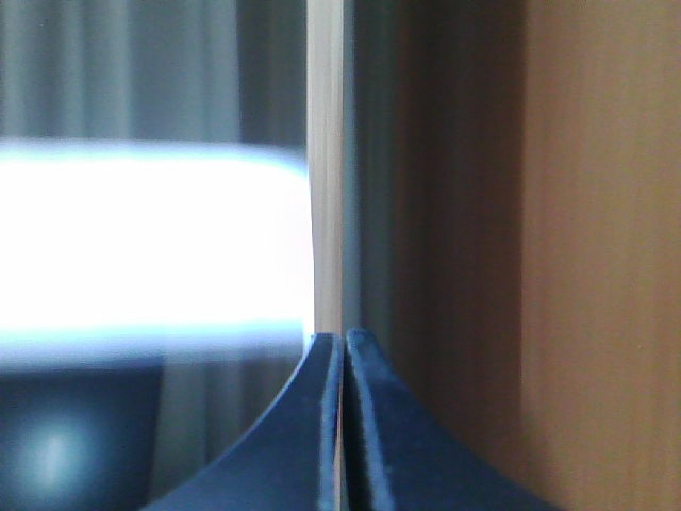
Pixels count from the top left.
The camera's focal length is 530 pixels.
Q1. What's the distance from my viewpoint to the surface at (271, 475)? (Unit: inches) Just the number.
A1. 2.6

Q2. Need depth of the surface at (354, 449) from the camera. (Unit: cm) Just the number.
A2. 8.8

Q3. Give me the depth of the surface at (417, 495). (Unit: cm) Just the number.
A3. 6.1

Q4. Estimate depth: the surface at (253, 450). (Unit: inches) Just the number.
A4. 2.8

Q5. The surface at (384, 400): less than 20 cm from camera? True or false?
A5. true

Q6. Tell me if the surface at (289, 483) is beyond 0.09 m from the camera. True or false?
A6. false

